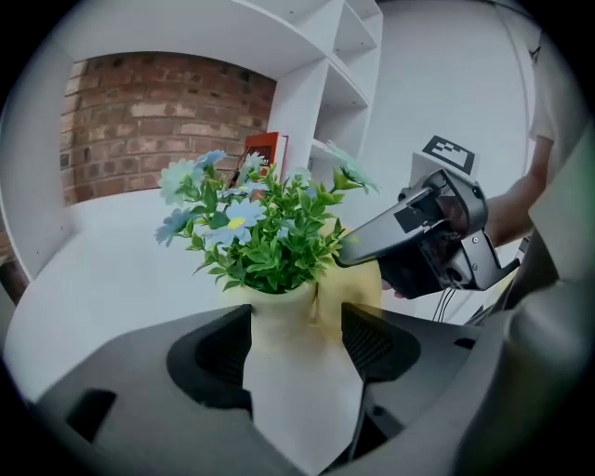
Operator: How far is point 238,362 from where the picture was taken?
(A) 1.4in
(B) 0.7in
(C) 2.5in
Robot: C
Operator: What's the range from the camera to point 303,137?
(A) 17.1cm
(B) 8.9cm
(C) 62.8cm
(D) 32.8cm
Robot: D
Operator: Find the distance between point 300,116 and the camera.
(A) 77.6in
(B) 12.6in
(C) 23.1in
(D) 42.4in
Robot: B
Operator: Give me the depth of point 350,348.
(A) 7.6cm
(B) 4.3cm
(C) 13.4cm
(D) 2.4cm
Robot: A
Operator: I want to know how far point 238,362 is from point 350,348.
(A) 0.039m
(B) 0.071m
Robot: B
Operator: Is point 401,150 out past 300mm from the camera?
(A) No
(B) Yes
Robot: B
